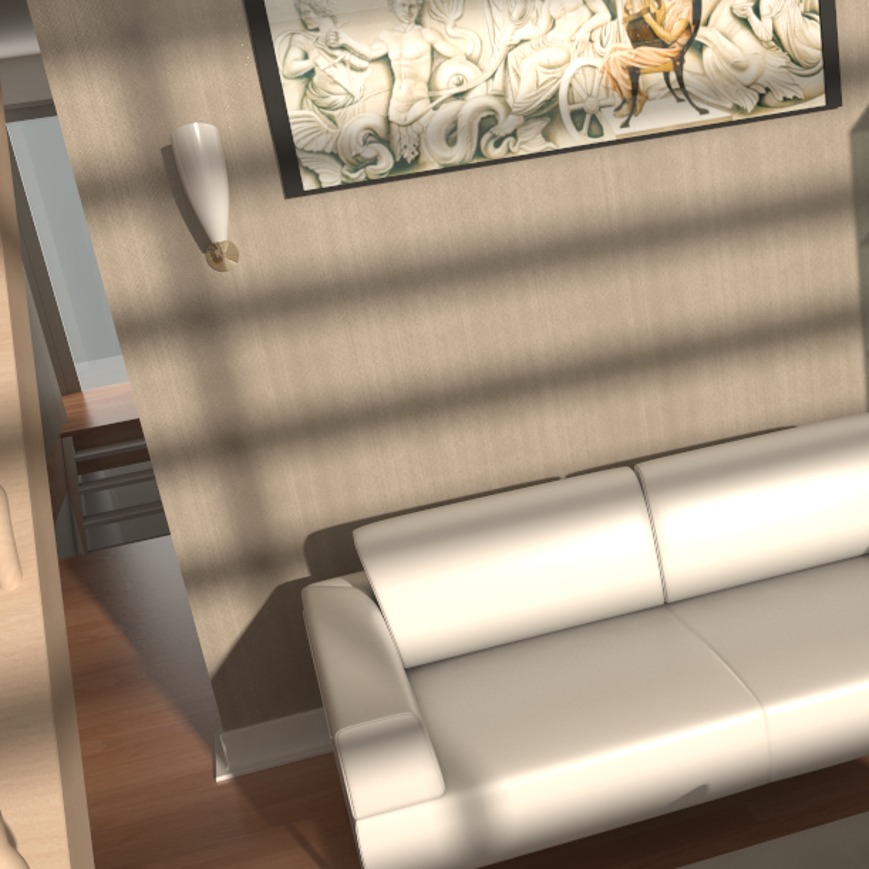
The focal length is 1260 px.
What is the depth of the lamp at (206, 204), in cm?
304.7
